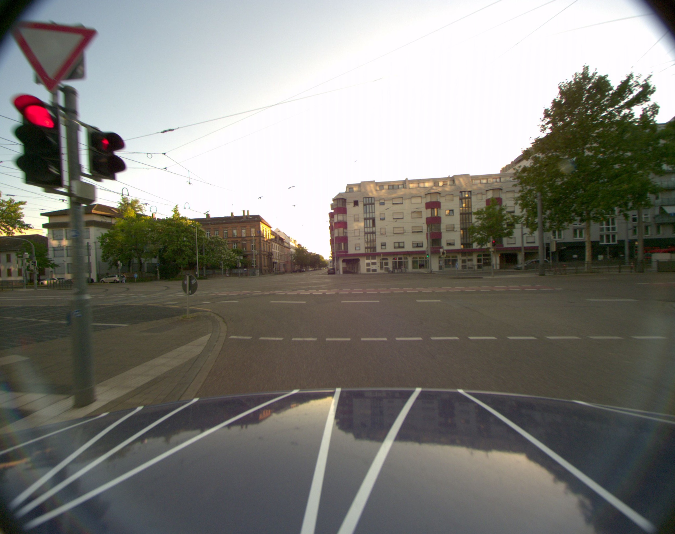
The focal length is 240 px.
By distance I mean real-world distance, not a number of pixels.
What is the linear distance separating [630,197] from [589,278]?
611 cm

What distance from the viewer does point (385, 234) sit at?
44872 mm

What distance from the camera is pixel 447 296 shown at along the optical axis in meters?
11.3

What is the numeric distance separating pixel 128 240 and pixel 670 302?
61.4 metres

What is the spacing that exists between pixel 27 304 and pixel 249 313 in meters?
14.9

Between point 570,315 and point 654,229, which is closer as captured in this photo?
point 570,315

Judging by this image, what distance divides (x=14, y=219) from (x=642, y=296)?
5697cm

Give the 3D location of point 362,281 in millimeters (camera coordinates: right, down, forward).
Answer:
(2164, 1100, 21357)

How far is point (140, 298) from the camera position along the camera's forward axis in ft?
46.4

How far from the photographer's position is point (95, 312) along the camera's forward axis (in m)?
9.74

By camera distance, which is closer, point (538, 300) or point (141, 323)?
point (141, 323)

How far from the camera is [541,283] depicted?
14.6 metres

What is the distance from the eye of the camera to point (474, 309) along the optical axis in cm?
823

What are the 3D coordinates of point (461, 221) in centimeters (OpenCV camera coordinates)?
(2251, -880, 4358)

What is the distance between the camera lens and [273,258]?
78.5 metres

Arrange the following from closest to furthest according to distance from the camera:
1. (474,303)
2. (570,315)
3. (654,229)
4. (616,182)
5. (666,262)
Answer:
1. (570,315)
2. (474,303)
3. (616,182)
4. (666,262)
5. (654,229)

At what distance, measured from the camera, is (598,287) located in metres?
12.2

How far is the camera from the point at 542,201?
62.0ft

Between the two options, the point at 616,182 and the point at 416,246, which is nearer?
the point at 616,182

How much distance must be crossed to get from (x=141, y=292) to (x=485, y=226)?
37.3m

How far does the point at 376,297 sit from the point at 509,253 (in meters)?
48.0

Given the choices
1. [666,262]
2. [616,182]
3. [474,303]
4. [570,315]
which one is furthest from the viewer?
[666,262]

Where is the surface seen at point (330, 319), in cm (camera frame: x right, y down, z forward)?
(-26, 154, 738)
